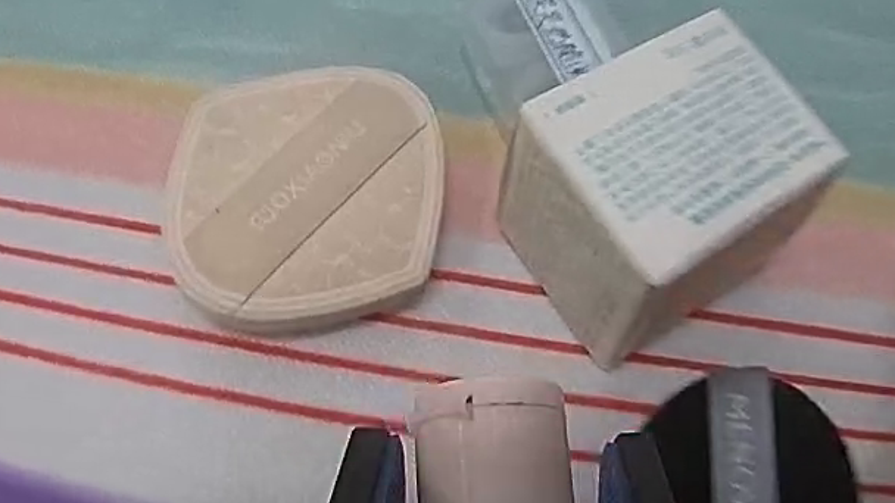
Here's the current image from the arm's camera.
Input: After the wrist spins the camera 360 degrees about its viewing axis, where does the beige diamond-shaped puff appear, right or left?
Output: left
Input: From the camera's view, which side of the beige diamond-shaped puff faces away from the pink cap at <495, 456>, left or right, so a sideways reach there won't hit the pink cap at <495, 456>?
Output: left
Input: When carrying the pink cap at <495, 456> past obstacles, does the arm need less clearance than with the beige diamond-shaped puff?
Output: yes
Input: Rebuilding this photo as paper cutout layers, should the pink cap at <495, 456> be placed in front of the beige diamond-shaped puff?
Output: yes
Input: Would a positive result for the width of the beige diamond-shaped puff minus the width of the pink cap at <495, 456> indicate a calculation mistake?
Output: no
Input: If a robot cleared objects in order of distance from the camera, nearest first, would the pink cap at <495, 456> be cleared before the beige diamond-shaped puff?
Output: yes
